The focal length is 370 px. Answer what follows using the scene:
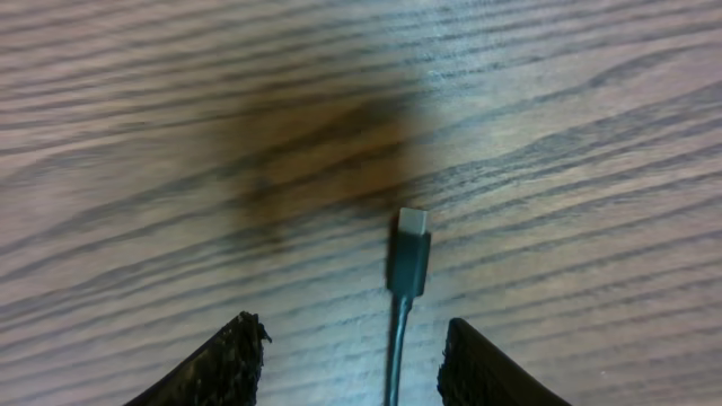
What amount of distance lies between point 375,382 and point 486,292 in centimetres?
5.0

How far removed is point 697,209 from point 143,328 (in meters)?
0.18

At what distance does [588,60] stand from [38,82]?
156 millimetres

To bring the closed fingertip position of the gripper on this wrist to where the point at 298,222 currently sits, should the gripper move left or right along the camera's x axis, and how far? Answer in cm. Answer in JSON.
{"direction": "left", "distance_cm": 1.8}

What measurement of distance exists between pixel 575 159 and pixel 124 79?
0.13 meters

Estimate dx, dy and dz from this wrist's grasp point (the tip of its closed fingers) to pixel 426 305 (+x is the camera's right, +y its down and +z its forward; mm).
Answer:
(23, -1, 25)

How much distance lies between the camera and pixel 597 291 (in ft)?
0.39

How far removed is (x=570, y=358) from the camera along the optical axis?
4.87 inches

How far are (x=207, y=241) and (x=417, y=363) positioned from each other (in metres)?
0.08

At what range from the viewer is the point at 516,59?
0.331 feet

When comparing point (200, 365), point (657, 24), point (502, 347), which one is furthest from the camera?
point (502, 347)

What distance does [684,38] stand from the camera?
0.10 meters

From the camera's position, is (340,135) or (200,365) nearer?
(200,365)

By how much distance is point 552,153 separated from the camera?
0.351ft

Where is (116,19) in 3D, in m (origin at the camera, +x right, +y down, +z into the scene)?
(-0.067, -0.050, 0.100)

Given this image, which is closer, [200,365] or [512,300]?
[200,365]

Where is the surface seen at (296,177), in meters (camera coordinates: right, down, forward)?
(-0.019, -0.007, 0.110)

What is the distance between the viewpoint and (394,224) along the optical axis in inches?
4.47

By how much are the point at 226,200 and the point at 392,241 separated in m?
0.05

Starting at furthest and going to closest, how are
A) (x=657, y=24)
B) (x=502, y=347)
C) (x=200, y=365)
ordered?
(x=502, y=347) → (x=657, y=24) → (x=200, y=365)

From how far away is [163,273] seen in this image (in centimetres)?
11.9

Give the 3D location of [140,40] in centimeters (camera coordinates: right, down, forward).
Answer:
(-6.1, -4.5, 10.1)

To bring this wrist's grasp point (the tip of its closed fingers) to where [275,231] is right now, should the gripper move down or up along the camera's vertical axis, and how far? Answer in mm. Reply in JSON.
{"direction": "up", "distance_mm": 25}

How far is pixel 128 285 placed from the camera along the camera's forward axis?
120 millimetres

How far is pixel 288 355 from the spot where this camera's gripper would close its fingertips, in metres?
0.04

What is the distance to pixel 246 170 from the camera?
11.0 cm
